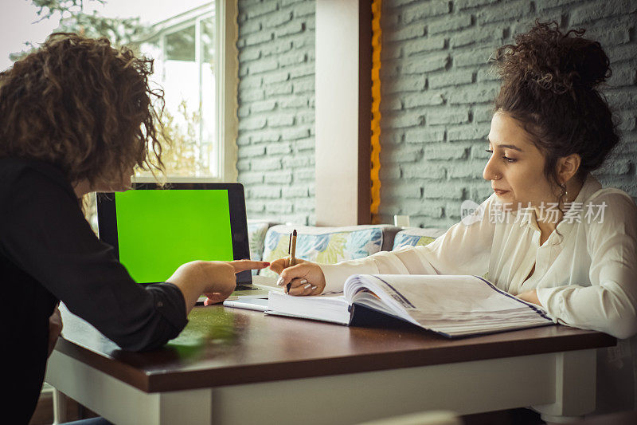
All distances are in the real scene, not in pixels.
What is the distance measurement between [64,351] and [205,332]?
22 cm

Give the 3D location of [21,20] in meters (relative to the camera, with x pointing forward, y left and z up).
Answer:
(4.05, 1.80, 1.16)

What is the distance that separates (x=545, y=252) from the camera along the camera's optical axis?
1425 mm

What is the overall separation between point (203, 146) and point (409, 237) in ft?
8.08

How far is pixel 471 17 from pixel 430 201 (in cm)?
86

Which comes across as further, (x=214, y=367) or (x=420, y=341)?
(x=420, y=341)

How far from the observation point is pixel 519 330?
44.1 inches

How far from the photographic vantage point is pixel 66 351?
1.04m

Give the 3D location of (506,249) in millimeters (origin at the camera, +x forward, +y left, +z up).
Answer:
(1545, -432, -84)

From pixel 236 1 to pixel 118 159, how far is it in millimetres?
3977

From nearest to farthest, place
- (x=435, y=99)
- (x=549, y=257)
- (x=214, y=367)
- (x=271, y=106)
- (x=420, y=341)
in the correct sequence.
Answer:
(x=214, y=367), (x=420, y=341), (x=549, y=257), (x=435, y=99), (x=271, y=106)

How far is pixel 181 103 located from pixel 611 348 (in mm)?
3803

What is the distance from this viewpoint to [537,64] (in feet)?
4.58

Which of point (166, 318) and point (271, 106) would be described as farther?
point (271, 106)

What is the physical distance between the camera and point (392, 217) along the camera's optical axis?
3463 mm

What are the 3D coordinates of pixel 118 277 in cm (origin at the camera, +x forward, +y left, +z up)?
(92, 27, -9)

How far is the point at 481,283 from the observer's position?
1.27 m

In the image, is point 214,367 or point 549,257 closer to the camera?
point 214,367

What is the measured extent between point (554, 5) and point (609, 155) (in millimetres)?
1348

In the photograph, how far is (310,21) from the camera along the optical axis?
4113mm

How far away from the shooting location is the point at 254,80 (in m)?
4.62

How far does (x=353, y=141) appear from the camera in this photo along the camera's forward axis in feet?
11.7

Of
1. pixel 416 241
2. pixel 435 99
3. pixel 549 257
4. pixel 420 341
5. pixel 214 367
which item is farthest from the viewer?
pixel 435 99
